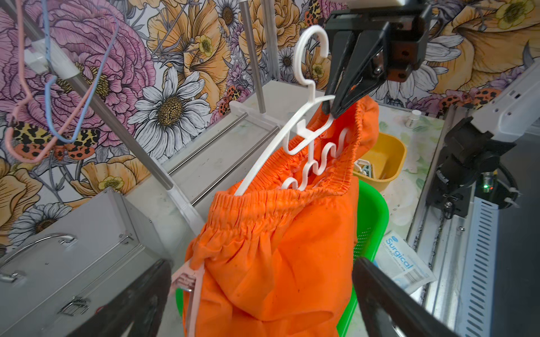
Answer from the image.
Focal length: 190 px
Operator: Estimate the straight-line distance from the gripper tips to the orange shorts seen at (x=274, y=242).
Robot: 4.3 inches
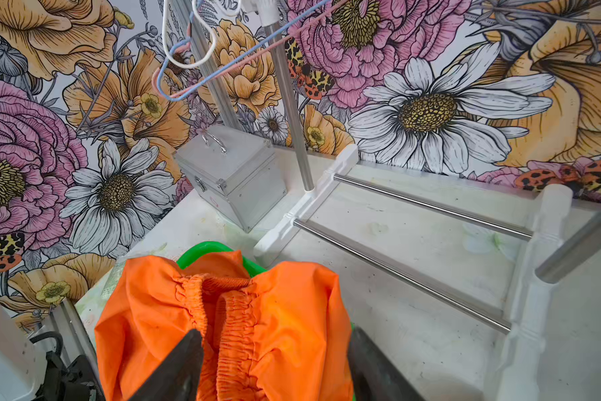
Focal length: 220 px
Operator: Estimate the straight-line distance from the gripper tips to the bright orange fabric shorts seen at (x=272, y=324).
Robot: 8.1 inches
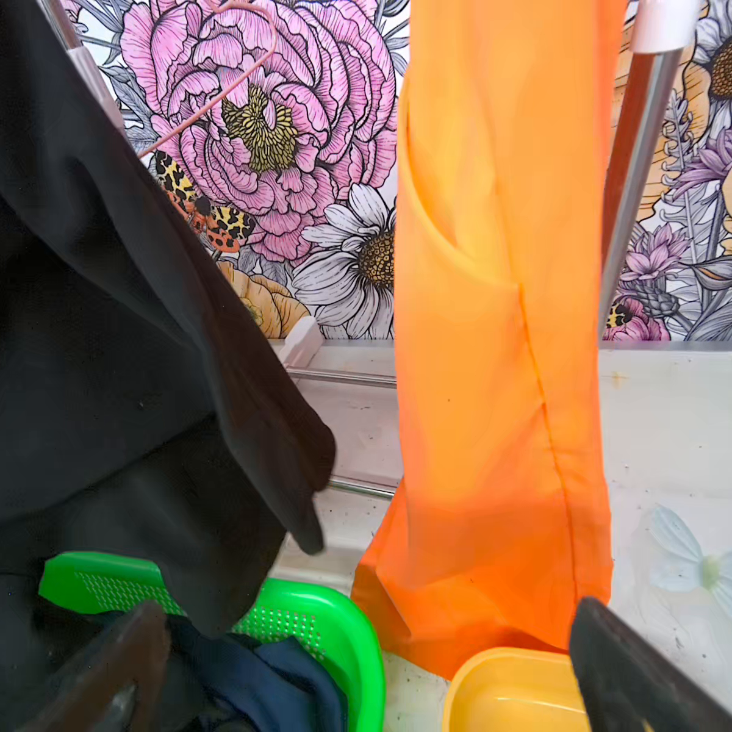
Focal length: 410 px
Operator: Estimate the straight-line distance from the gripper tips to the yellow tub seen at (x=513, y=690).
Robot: 12.0 inches
